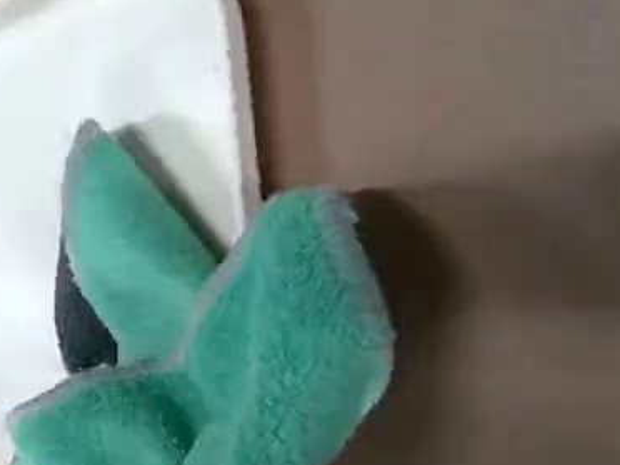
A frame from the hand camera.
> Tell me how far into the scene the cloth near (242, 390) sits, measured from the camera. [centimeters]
12.1
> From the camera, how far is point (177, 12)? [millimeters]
175
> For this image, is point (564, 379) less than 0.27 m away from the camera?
yes
